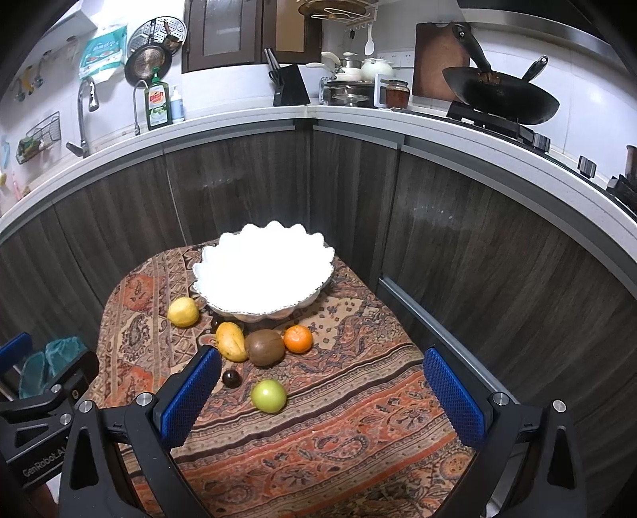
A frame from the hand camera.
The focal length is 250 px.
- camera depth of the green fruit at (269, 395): 11.3 inches
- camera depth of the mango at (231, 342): 14.3 inches
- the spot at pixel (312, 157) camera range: 28.5 inches
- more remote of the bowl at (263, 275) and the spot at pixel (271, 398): the bowl at (263, 275)
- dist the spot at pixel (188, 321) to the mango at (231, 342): 4.3 inches
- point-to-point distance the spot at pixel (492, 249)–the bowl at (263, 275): 17.9 inches
